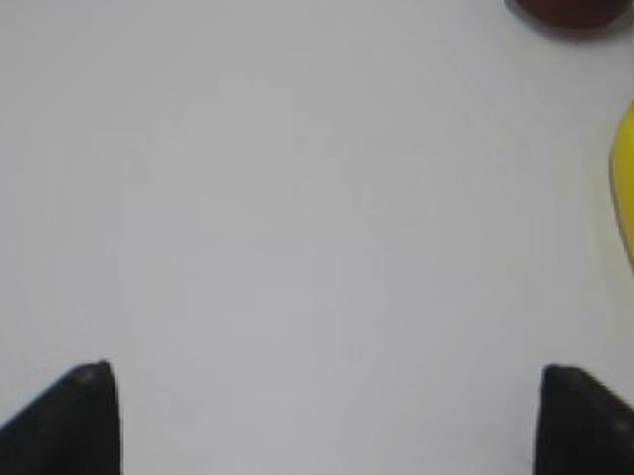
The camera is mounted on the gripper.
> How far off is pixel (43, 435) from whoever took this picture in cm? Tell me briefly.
Around 9.6cm.
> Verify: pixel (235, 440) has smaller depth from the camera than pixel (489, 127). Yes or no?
Yes.
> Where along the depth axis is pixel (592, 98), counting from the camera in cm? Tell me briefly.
About 48.9cm from the camera.
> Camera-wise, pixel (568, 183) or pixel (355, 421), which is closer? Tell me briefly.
Pixel (355, 421) is closest.
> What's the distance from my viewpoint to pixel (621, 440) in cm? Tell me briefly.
It's about 9.5cm away.
